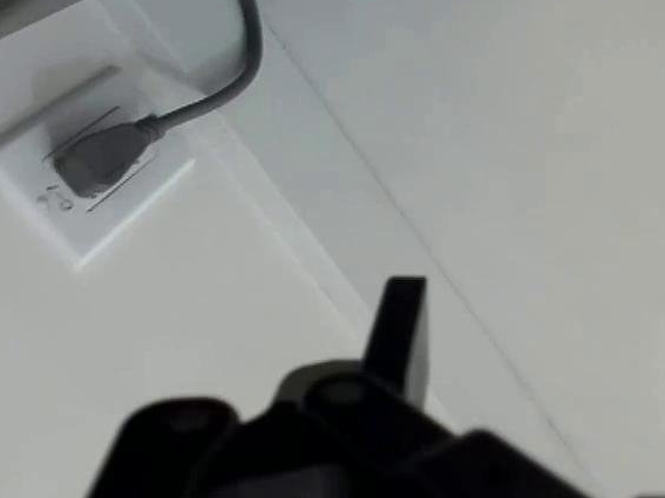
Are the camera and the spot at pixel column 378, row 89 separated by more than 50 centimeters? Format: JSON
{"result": true}
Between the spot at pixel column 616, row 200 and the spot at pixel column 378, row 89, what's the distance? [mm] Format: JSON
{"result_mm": 189}
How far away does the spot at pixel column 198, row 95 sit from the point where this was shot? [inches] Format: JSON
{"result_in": 23.4}
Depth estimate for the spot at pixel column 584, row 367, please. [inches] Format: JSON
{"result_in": 26.9}
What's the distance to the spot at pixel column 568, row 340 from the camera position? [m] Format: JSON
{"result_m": 0.675}
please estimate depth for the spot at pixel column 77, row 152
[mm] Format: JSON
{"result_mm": 500}
